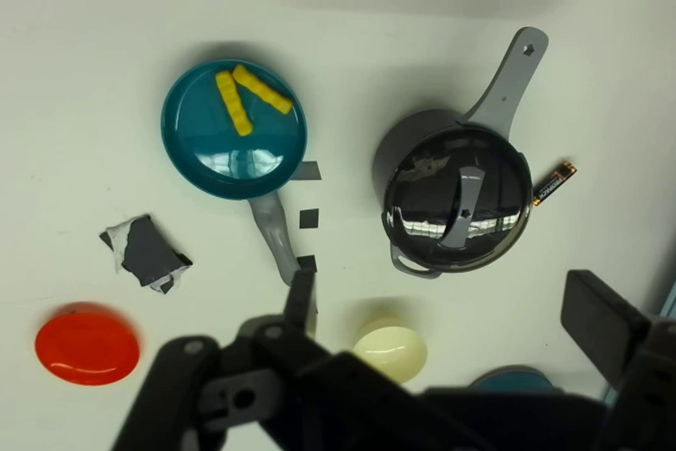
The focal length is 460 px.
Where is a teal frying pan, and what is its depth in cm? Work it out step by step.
Location: (203, 138)
Edge pixels: (218, 196), (303, 115)
Apparent size = √((303 - 218)² + (196 - 115)²) = 117 px
Physical size ≈ 10.0 cm
Distance = focal length × physical size / apparent size = 460 × 10.0 / 117 = 39.3 cm
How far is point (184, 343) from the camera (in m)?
0.11
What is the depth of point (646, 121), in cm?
42.7
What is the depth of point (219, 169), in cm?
39.8
